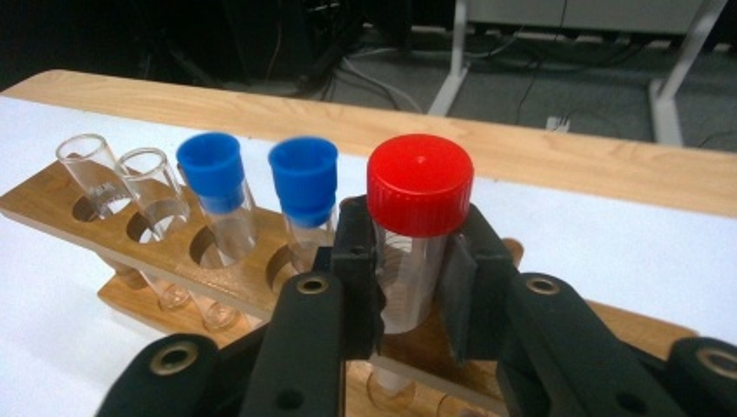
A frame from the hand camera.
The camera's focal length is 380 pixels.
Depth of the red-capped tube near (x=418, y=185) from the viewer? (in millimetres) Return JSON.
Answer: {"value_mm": 64}
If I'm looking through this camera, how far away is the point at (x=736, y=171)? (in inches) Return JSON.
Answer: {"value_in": 10.9}
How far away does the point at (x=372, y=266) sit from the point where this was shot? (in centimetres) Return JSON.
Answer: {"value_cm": 7.3}
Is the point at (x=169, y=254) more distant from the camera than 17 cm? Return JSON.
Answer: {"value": false}
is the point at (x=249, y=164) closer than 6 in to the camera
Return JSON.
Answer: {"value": false}
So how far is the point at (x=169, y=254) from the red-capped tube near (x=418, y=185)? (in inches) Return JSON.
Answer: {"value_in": 3.9}
